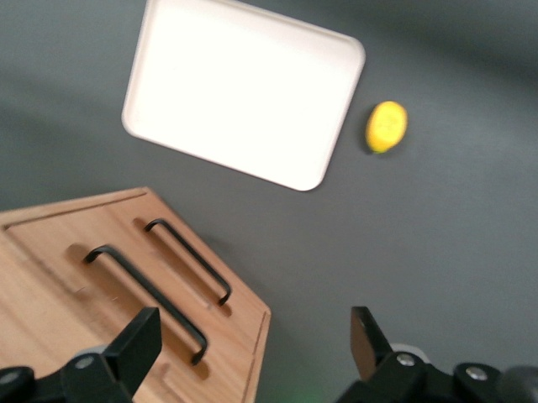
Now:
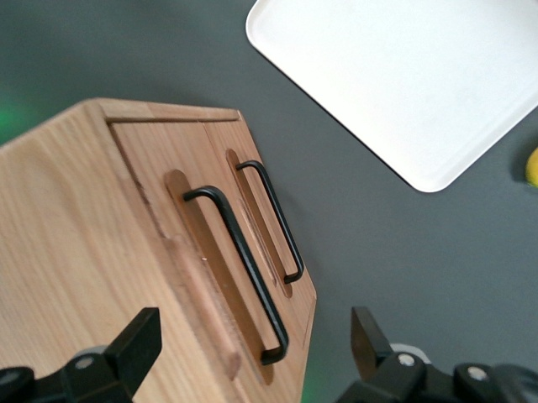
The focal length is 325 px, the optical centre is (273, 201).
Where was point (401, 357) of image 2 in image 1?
on the gripper
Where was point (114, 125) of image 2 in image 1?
[10, 228]
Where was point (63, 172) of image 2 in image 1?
out of view
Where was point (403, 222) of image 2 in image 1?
[306, 219]
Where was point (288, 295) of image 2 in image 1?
[227, 314]
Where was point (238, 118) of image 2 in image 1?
[145, 193]
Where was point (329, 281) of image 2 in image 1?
[275, 293]
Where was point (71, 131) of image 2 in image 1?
out of view
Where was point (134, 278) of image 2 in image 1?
[55, 329]
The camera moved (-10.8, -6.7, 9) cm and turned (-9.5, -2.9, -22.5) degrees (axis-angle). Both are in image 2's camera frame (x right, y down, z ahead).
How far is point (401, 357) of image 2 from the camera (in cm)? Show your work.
Match in image 1: it moves with the camera, so can't triangulate
Estimated depth ≈ 9.6 cm
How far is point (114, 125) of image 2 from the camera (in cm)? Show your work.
Match in image 1: (10, 228)
Lens distortion: small
Without the rotation = (10, 228) rotated by (9.5, 2.9, 22.5) degrees = (49, 77)
Disparity in x = 49 − 114 = -65 px
Pixels from centre = 49 − 273 = -224 px
Depth = (focal length × move right − pixels from centre × move ahead) ÷ disparity = (325 × (-10.8) − (-224) × 9) ÷ (-65) = (-3510 − (-2016)) ÷ (-65) = -1494 ÷ (-65) = 23.0 cm
